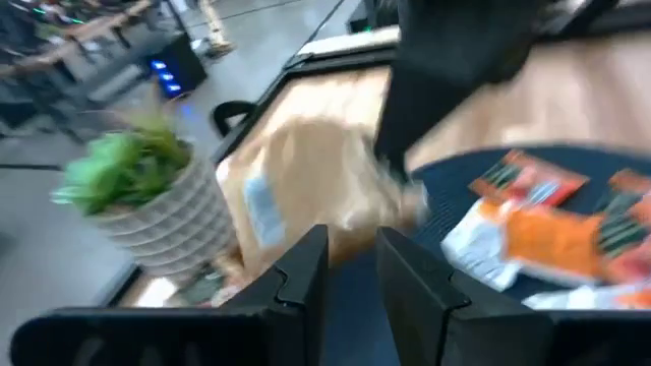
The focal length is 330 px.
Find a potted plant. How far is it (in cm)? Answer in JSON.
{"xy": [140, 186], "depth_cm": 30.9}
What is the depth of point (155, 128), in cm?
32.4
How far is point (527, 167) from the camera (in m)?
0.353
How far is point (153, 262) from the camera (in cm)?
33.8
